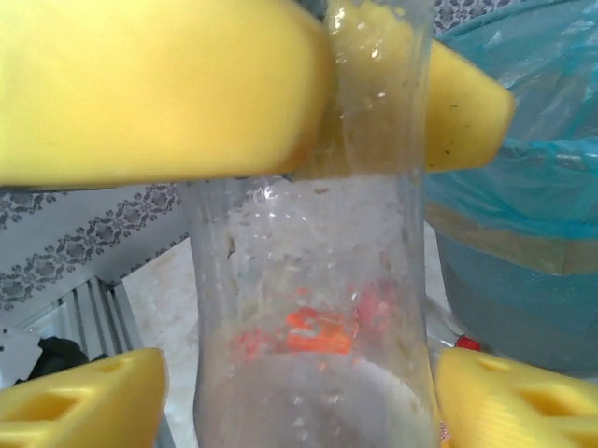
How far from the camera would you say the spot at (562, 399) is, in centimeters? 7.0
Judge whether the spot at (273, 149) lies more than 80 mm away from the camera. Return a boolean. false
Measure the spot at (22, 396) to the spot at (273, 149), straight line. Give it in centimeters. 6.9
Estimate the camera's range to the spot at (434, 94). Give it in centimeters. 8.0
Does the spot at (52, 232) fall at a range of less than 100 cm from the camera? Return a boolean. true
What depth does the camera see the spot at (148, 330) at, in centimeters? 57.4
